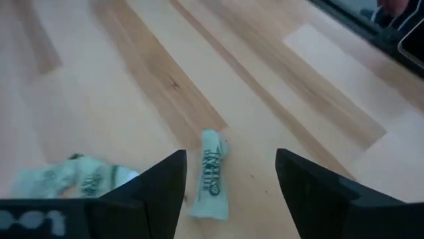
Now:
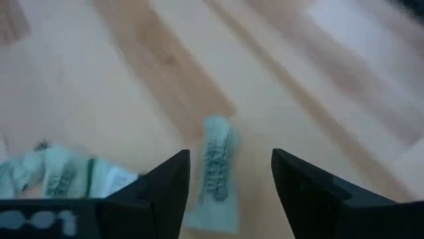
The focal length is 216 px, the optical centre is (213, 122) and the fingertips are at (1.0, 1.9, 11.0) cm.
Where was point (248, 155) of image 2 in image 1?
[237, 160]
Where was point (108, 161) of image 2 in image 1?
[127, 167]
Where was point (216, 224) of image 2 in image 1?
[211, 213]
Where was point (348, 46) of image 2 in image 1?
[319, 70]
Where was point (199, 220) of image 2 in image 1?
[198, 211]
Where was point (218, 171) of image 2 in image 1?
[213, 172]
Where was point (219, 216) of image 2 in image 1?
[214, 208]
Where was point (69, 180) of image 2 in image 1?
[97, 182]
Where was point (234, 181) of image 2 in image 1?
[225, 180]
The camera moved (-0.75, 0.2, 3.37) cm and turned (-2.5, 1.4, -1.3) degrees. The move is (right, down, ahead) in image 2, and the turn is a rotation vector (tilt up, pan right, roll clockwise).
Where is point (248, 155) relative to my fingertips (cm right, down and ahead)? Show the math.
In image 1: (237, 160)
Lens distortion: small
Without the rotation = (237, 160) rotated by (2.5, -1.4, 1.3) degrees = (231, 151)
Disparity in x = 231 - 248 = -17 px
Pixels from centre = 231 - 213 = 18 px
Depth = (focal length · move right - pixels from centre · move ahead) / disparity = (216 · (-0.75) - 18 · 3.37) / (-17) = (-162 - 60.66) / (-17) = -222.66 / (-17) = 13.1 cm
Right of the camera = (x - centre x) · depth / focal length = (248 - 213) · 13.1 / 216 = 2.1 cm
Down from the camera = (y - centre y) · depth / focal length = (155 - 122) · 13.1 / 216 = 2.0 cm
Offset = (right, down, depth) - fingertips = (2.1, 2.0, 13.1) - (1.0, 1.9, 11.0) = (1.1, 0.1, 2.1) cm
Would the fingertips close on that exact spot? no
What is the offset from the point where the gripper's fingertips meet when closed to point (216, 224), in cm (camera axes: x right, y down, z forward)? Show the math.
In image 1: (211, 213)
Lens distortion: small
Without the rotation = (211, 213) rotated by (2.5, -1.4, 1.3) degrees = (204, 202)
Disparity in y = 202 - 224 = -22 px
Pixels from centre = 202 - 122 = 80 px
Depth = (focal length · move down - pixels from centre · move ahead) / disparity = (216 · 0.2 - 80 · 3.37) / (-22) = (43.2 - 269.6) / (-22) = -226.4 / (-22) = 10.3 cm
Right of the camera = (x - centre x) · depth / focal length = (216 - 213) · 10.3 / 216 = 0.1 cm
Down from the camera = (y - centre y) · depth / focal length = (224 - 122) · 10.3 / 216 = 4.9 cm
Offset = (right, down, depth) - fingertips = (0.1, 4.9, 10.3) - (1.0, 1.9, 11.0) = (-0.9, 3.0, -0.7) cm
Would the fingertips close on that exact spot? no
